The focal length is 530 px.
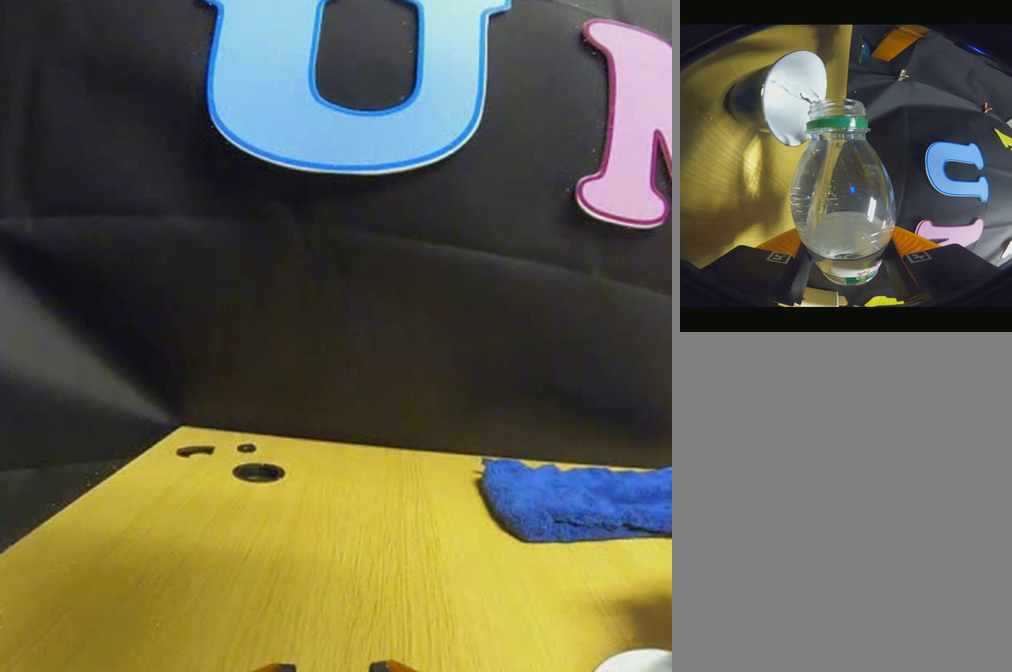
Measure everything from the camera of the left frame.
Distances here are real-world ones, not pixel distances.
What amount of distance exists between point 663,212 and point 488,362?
295 millimetres

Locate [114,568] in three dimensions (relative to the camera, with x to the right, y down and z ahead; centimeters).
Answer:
(-15.4, 17.6, 30.3)

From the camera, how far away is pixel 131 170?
1.767 feet

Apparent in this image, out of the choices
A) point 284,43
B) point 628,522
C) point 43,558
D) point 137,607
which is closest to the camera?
point 137,607

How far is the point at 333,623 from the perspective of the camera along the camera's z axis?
267 mm

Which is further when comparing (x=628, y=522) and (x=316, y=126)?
(x=316, y=126)

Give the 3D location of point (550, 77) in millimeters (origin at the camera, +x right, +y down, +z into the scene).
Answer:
(230, -336, 479)

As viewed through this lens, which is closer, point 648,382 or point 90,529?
point 90,529

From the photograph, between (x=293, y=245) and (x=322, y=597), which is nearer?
(x=322, y=597)

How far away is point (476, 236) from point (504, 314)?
103mm

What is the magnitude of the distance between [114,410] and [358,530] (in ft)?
1.246

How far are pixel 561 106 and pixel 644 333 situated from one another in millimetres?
308

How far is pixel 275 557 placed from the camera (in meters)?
0.351

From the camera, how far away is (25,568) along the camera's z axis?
0.280m

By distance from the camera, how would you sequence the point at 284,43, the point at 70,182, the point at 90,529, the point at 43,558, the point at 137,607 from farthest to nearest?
the point at 70,182 → the point at 284,43 → the point at 90,529 → the point at 43,558 → the point at 137,607

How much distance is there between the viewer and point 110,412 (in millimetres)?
619

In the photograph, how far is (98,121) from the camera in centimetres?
52.2

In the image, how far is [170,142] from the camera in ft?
1.733

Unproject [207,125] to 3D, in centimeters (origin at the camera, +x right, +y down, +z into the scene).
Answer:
(-13.5, -26.9, 52.1)

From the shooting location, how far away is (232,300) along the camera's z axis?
58.5cm

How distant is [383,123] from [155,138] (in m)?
0.244

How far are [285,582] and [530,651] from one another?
0.171m

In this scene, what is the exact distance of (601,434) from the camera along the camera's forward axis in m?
0.589
